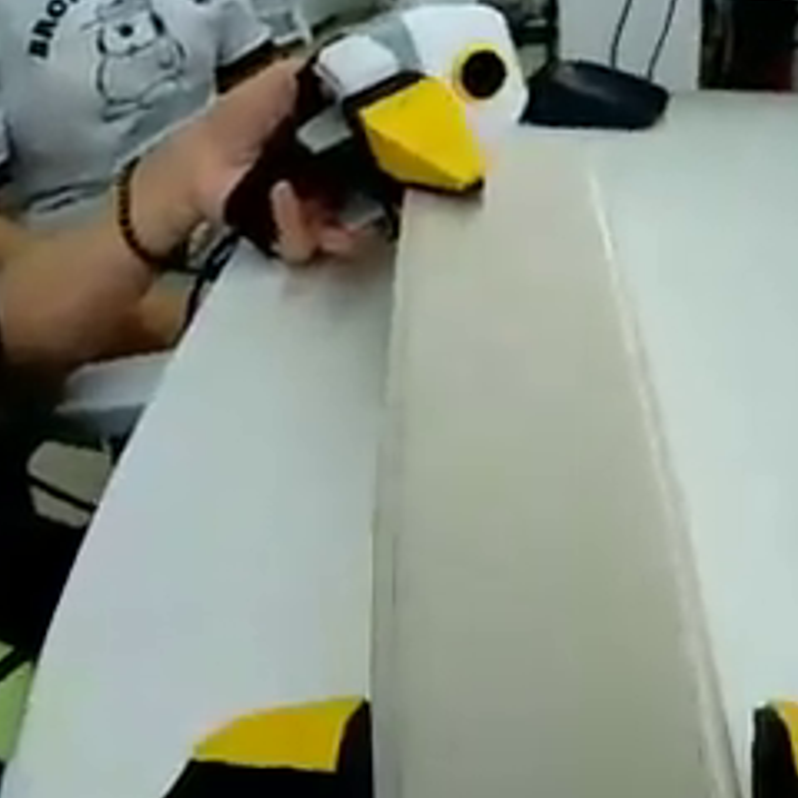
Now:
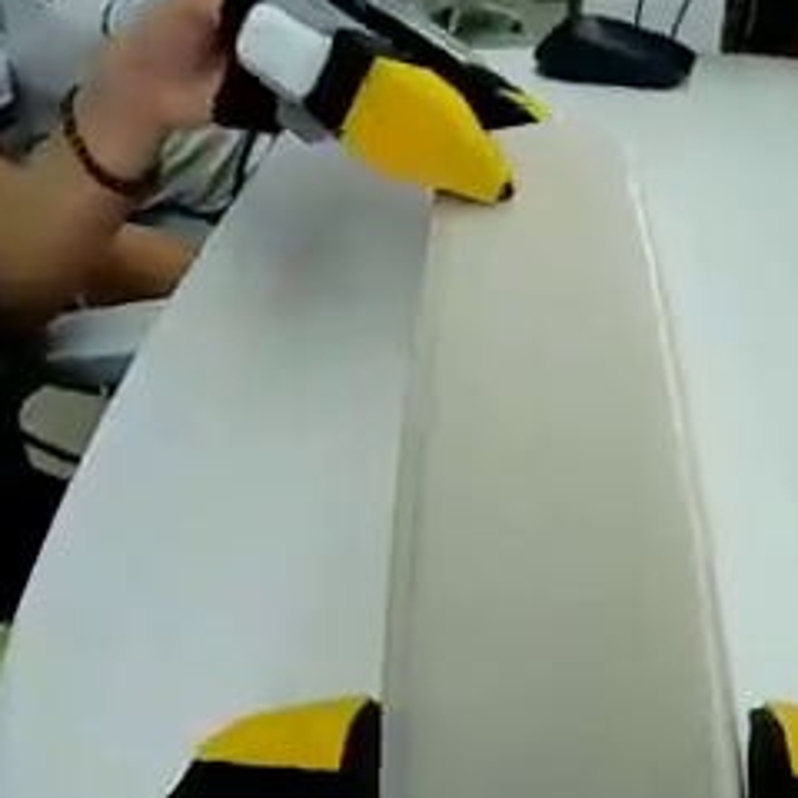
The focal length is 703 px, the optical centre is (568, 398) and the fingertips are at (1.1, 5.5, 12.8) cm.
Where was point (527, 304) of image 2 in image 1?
[505, 337]
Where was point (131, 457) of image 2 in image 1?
[146, 499]
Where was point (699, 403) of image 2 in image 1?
[677, 426]
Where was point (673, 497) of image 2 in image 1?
[650, 503]
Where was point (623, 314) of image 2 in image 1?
[594, 341]
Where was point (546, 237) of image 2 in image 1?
[522, 276]
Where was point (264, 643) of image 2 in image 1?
[270, 660]
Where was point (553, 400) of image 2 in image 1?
[531, 422]
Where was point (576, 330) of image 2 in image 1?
[551, 358]
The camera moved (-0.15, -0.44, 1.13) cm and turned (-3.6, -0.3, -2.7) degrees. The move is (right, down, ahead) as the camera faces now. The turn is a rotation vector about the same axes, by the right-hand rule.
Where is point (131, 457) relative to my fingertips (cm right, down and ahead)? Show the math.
Same point in image 1: (146, 499)
Lens distortion: too large to triangulate
Depth ≈ 18.6 cm
Right of the camera ≈ -13.5 cm
Down from the camera ≈ 1.8 cm
Offset = (right, down, depth) - fingertips = (-13.5, 1.8, 18.6) - (1.1, 5.5, 12.8) = (-14.6, -3.7, 5.8) cm
Between the fingers? no
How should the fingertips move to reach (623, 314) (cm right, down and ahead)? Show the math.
Same point in image 1: (594, 341)
Lens distortion: too large to triangulate
Depth ≈ 14.7 cm
Right of the camera = (x - centre x) * depth / focal length = (623 - 568) * 14.7 / 703 = 1.2 cm
Down from the camera = (y - centre y) * depth / focal length = (314 - 398) * 14.7 / 703 = -1.8 cm
Offset = (right, down, depth) - fingertips = (1.2, -1.8, 14.7) - (1.1, 5.5, 12.8) = (0.1, -7.3, 1.9) cm
Between the fingers? no
